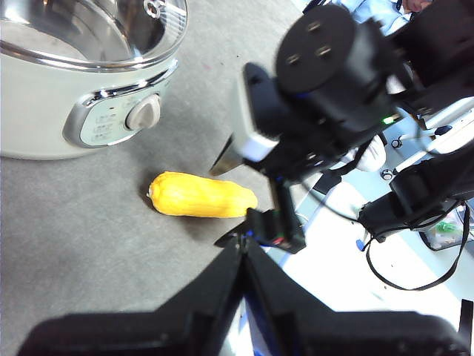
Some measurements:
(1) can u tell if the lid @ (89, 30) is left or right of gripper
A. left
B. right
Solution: A
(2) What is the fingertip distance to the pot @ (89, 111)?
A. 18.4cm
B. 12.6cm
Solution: A
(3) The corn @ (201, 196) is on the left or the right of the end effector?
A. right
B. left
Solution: B
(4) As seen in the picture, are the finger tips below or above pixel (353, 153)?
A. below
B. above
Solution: A
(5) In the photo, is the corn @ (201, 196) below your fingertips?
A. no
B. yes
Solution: A
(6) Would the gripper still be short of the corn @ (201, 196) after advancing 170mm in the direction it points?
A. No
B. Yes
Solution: B
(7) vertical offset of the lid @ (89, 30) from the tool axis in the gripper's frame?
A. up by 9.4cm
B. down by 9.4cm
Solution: A
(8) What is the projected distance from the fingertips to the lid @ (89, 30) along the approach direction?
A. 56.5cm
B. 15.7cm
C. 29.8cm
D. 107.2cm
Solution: C
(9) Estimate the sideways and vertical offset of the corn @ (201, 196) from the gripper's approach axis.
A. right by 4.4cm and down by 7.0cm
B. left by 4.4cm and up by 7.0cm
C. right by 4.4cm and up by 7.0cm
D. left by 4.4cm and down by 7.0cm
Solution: D
